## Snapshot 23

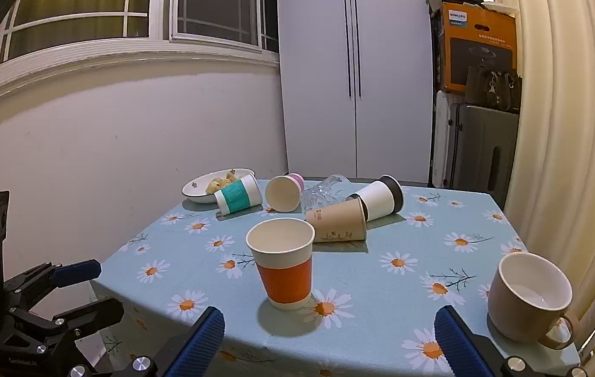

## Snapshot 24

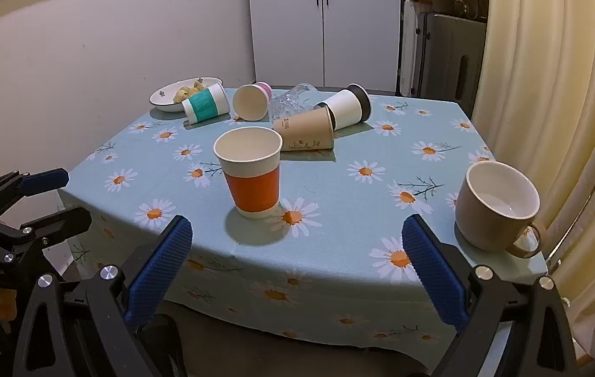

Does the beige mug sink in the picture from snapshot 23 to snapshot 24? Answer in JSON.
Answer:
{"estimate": "no"}
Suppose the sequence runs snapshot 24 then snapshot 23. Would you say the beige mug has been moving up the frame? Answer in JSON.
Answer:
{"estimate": "no"}
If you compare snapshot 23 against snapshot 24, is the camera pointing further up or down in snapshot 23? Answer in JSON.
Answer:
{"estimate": "up"}
